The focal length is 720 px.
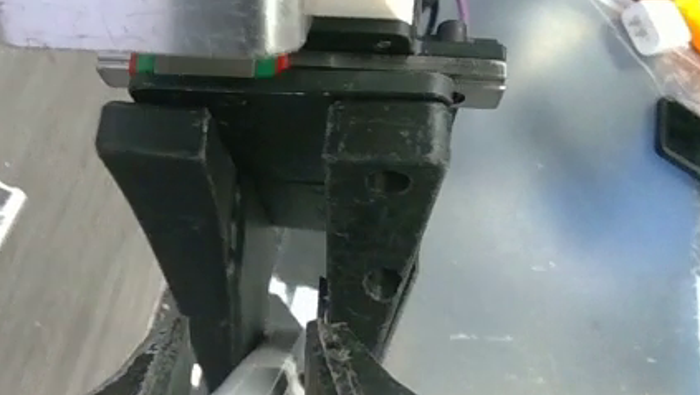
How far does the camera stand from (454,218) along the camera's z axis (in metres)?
0.556

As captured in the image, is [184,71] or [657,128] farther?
[657,128]

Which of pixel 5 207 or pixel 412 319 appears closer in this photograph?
pixel 5 207

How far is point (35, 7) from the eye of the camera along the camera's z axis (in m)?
0.085

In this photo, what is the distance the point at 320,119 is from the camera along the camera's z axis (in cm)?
14.0

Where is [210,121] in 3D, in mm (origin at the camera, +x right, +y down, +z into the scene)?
(-27, -15, 137)

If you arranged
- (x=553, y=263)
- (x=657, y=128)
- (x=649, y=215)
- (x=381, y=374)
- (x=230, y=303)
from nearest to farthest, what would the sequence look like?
(x=381, y=374)
(x=230, y=303)
(x=553, y=263)
(x=649, y=215)
(x=657, y=128)

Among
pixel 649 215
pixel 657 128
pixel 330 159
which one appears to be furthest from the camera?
pixel 657 128

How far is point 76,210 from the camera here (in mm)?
395

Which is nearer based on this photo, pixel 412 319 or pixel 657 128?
pixel 412 319

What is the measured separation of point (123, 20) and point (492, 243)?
50.4 cm

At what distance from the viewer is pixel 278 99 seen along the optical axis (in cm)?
13.3

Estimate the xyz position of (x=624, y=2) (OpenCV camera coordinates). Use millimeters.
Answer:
(296, -212, 829)

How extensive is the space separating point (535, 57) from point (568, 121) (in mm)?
69

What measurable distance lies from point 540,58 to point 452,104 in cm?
60.2

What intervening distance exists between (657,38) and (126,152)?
76.6 centimetres

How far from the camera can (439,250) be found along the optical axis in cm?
53.3

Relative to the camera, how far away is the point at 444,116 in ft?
0.429

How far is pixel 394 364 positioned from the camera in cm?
46.9

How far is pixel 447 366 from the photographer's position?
0.493 metres

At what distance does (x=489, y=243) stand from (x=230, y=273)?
0.424 meters

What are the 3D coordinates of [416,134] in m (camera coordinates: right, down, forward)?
(0.011, -0.011, 0.128)

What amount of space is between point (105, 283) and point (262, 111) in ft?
0.932
